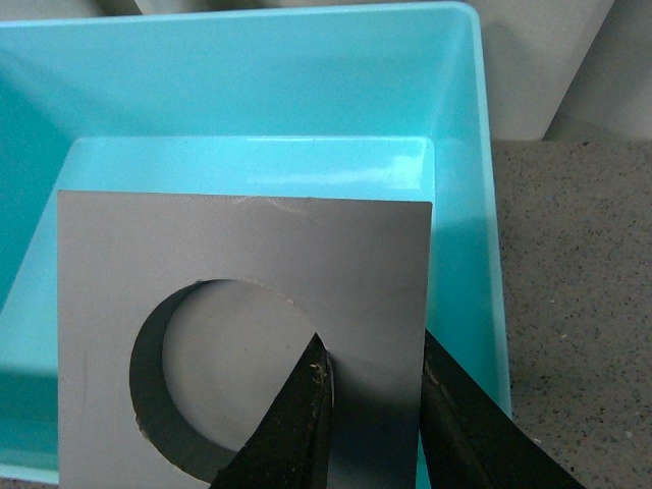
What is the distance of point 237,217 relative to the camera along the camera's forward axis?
89 millimetres

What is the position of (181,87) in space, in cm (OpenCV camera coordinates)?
(-9.7, -11.0, 27.2)

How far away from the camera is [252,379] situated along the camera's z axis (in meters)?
0.101

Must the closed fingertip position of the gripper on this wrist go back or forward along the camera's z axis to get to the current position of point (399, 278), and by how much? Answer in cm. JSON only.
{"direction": "back", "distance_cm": 1.7}

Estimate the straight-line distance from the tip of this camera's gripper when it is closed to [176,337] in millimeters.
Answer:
46

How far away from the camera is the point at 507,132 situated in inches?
11.32

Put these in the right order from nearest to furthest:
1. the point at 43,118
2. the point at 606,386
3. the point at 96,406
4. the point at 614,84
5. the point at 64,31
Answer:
the point at 96,406 → the point at 606,386 → the point at 64,31 → the point at 614,84 → the point at 43,118

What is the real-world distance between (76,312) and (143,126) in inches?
10.24

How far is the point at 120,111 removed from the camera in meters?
0.302

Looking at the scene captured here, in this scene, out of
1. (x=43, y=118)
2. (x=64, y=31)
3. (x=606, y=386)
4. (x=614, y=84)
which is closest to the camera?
(x=606, y=386)

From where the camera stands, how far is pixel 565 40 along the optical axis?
214 millimetres

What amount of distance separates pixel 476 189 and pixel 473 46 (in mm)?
78

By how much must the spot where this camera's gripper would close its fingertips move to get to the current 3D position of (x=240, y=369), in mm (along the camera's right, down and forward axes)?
(-29, 7, 1)

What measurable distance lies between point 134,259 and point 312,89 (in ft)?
0.662

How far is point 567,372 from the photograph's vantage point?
225 millimetres

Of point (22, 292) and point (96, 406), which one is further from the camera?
point (22, 292)

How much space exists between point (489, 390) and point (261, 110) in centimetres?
22.9

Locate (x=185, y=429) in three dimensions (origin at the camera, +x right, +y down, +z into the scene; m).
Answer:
(-0.036, 0.046, 0.102)

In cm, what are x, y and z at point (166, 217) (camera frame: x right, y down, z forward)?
(-3.6, -0.7, 9.1)

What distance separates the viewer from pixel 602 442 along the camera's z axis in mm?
210

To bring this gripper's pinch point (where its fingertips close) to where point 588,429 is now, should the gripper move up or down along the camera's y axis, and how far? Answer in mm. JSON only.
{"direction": "down", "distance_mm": 73}

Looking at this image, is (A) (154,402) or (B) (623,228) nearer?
(A) (154,402)

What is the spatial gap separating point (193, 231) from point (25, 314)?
0.268 m

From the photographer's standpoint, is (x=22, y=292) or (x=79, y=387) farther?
(x=22, y=292)

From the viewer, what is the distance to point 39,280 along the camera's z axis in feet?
0.950

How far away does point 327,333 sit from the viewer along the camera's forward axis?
0.086 metres

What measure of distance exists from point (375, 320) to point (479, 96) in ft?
0.476
